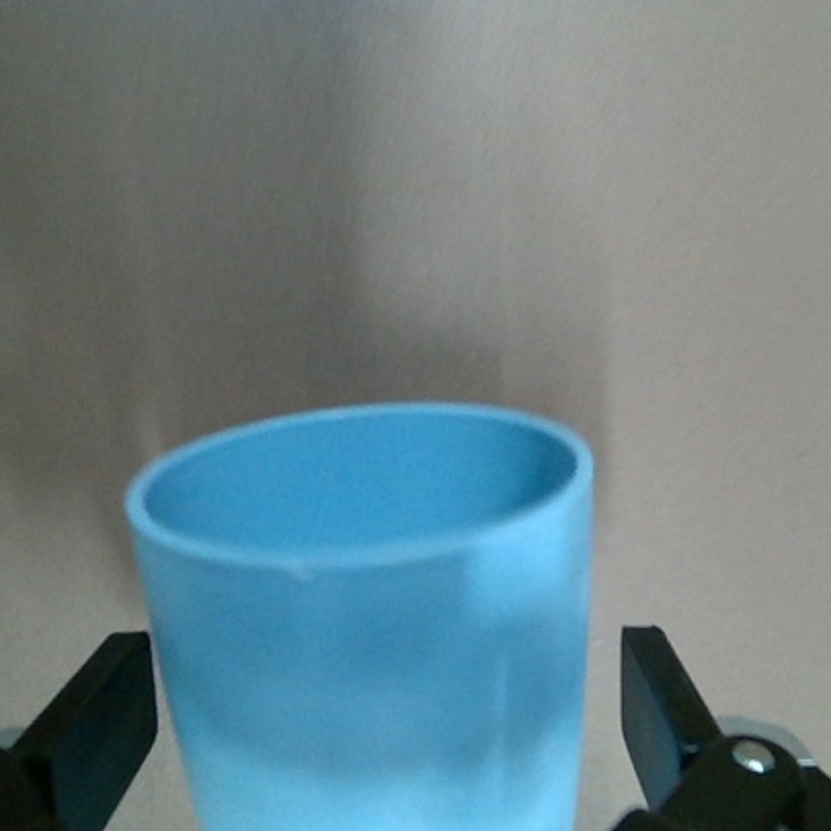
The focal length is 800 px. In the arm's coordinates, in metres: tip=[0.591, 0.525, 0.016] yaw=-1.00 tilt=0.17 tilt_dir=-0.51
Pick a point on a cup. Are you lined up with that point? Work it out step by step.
Cup: pixel (366, 577)
Going straight down, the gripper lands at: (389, 645)
Offset right in the image ~ -0.006 m
Offset up in the image ~ 0.029 m
Image right, in the arm's axes = (cos(yaw), sin(yaw)) = (cos(-1.00), sin(-1.00)) = (0.540, -0.841)
Image up, in the arm's axes = (-sin(yaw), cos(yaw)) = (0.841, 0.540)
Move = offset right * image right + offset up * image up = -0.006 * (0.540, -0.841) + 0.029 * (0.841, 0.540) = (0.021, 0.021) m
Target = tip + move = (0.591, 0.525) + (0.021, 0.021) = (0.612, 0.546) m
Length of the move = sqrt(0.021**2 + 0.021**2) = 0.030 m
Lined up (within 0.02 m)? 0.030 >= 0.02, so no
